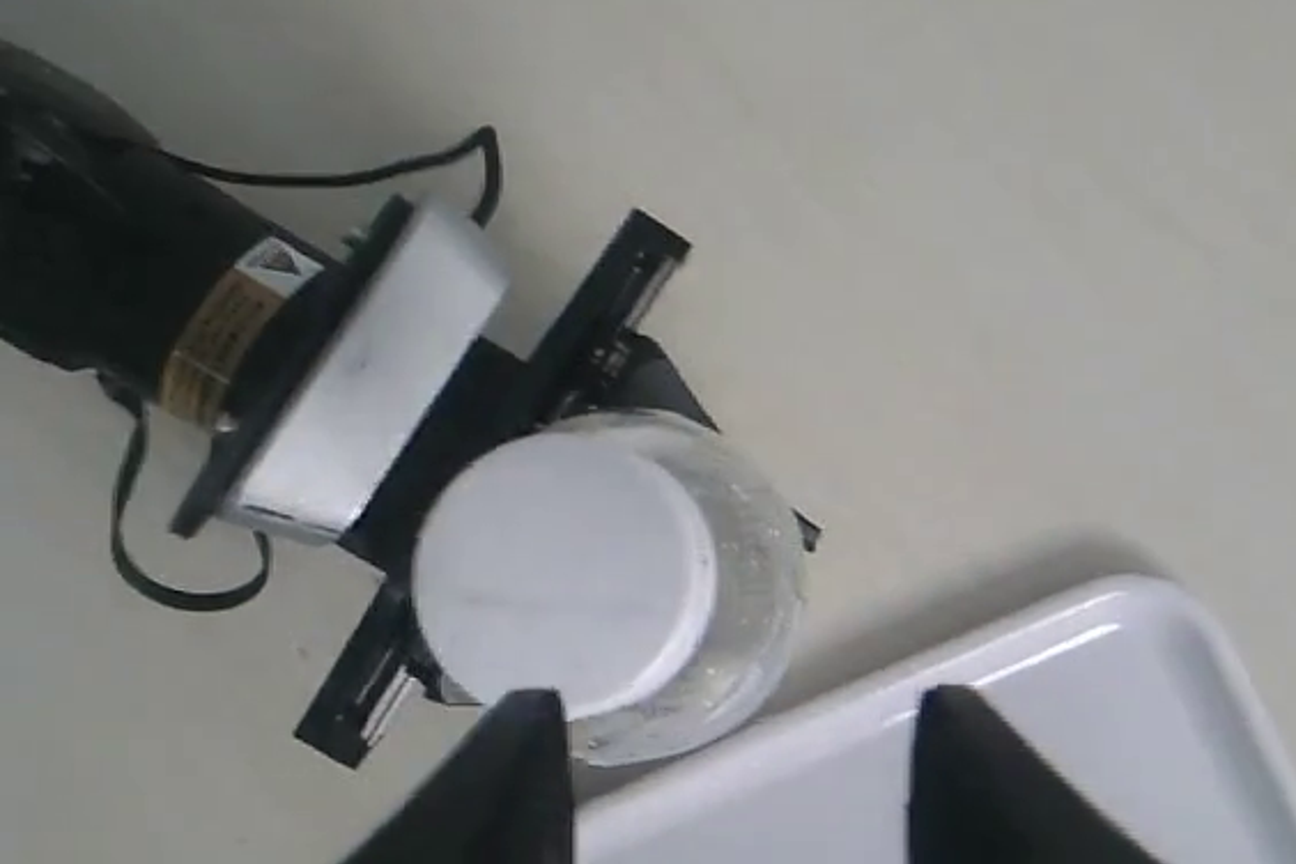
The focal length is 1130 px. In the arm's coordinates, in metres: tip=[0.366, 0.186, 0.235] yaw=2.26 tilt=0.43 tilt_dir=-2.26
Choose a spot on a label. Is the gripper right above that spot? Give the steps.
Label: pixel (247, 295)
Where the gripper would land: (770, 671)
Offset right in the picture ~ -0.129 m
Offset up in the picture ~ 0.079 m
Picture right, in the arm's axes = (cos(yaw), sin(yaw)) = (cos(2.26), sin(2.26)) = (-0.636, 0.772)
Picture up, in the arm's axes = (-sin(yaw), cos(yaw)) = (-0.772, -0.636)
Move = offset right * picture right + offset up * picture up = -0.129 * (-0.636, 0.772) + 0.079 * (-0.772, -0.636) = (0.021, -0.150) m
Target = tip + move = (0.366, 0.186) + (0.021, -0.150) = (0.387, 0.036) m
Length of the move = sqrt(0.021**2 + (-0.150)**2) = 0.151 m
Lined up (within 0.02 m)? 0.151 >= 0.02, so no
